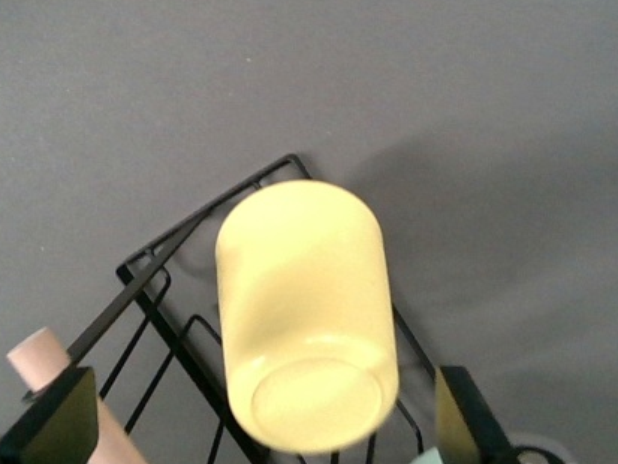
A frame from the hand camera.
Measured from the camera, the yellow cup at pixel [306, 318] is 7 in away.
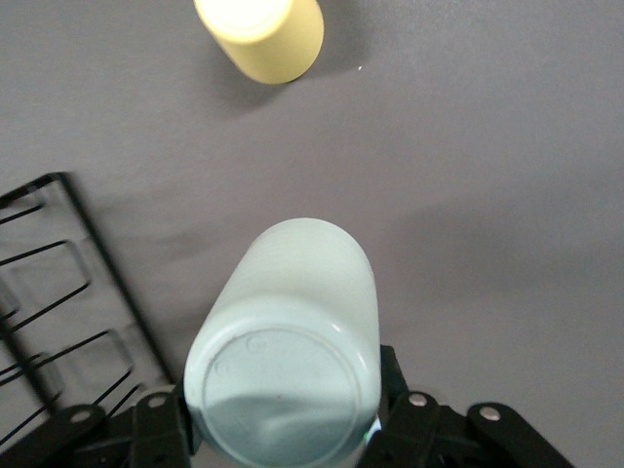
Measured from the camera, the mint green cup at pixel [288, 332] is 4 in away.
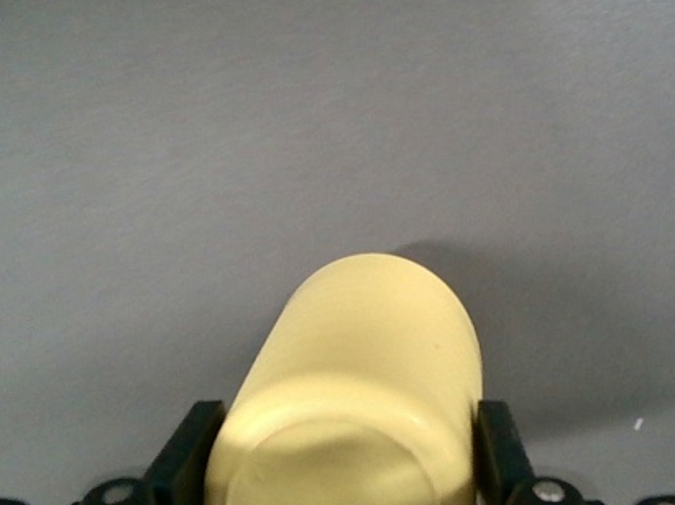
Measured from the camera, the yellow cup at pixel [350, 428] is 5 in away.
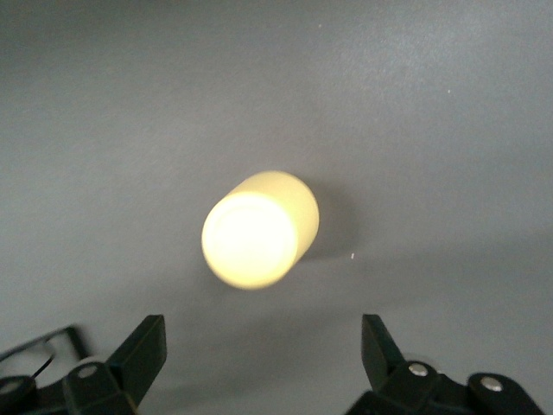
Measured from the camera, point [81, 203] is 11 in away.
